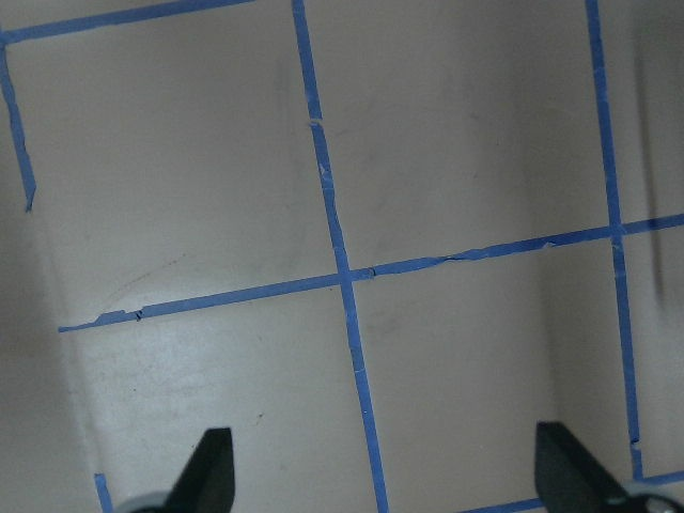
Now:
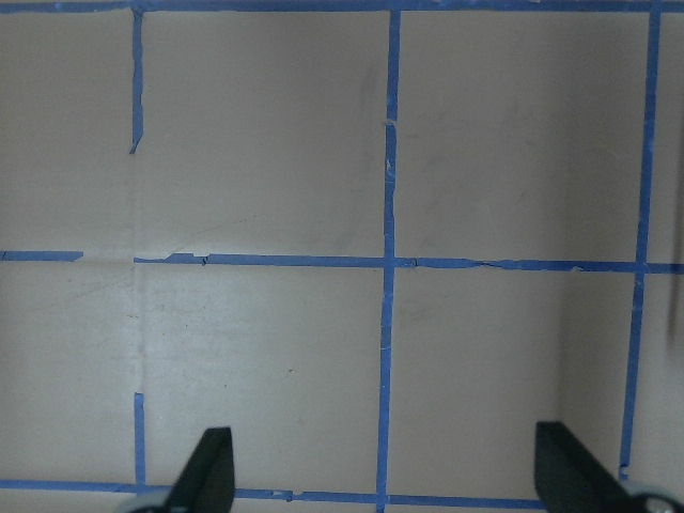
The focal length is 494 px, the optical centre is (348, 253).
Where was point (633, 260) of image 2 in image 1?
[606, 224]
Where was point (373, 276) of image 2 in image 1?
[330, 295]
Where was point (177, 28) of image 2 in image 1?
[49, 58]
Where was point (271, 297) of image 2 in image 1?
[223, 341]
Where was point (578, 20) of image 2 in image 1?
out of view
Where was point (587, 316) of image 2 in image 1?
[569, 294]
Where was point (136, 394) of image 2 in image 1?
[96, 476]
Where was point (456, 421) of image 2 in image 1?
[451, 432]
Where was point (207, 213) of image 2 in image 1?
[130, 262]
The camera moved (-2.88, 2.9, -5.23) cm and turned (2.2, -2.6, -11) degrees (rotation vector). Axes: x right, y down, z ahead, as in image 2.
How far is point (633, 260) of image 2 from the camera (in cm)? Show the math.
Match in image 1: (606, 224)
Lens distortion: small
Without the rotation = (606, 224) rotated by (-2.2, 2.6, 11) degrees = (634, 296)
Parallax in y = 296 - 260 = 36 px
Pixels from centre = 296 - 253 = 43 px
Depth = (focal length * move down - pixels from centre * move ahead) / parallax = (494 * 2.9 - 43 * (-5.23)) / 36 = (1432.6 - (-224.89)) / 36 = 1657.49 / 36 = 46.0 cm
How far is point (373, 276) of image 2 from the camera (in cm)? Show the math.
Match in image 1: (330, 295)
Lens distortion: small
Without the rotation = (330, 295) rotated by (-2.2, 2.6, 11) degrees = (343, 312)
Parallax in y = 312 - 276 = 36 px
Pixels from centre = 312 - 253 = 59 px
Depth = (focal length * move down - pixels from centre * move ahead) / parallax = (494 * 2.9 - 59 * (-5.23)) / 36 = (1432.6 - (-308.57)) / 36 = 1741.17 / 36 = 48.4 cm
